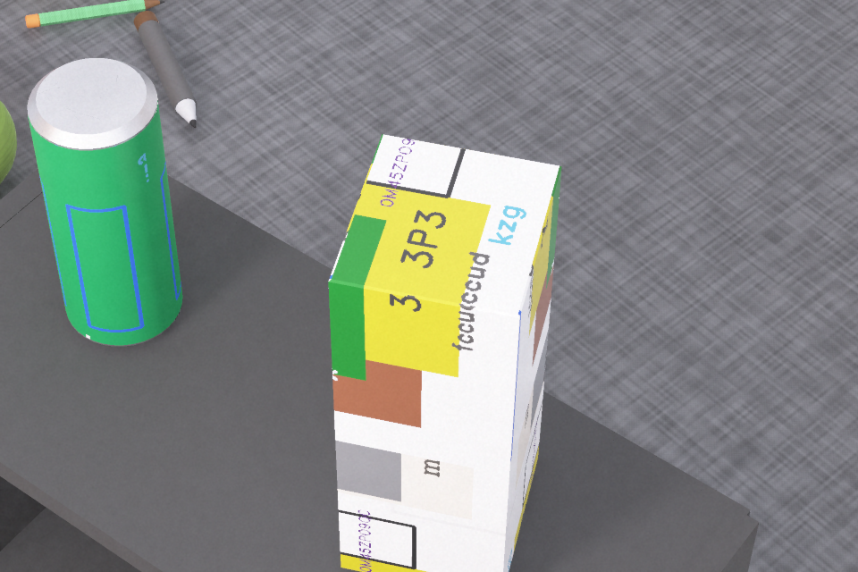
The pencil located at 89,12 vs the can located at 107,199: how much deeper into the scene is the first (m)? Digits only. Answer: 0.556
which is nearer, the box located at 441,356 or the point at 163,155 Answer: box located at 441,356
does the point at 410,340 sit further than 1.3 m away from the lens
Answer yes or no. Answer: no
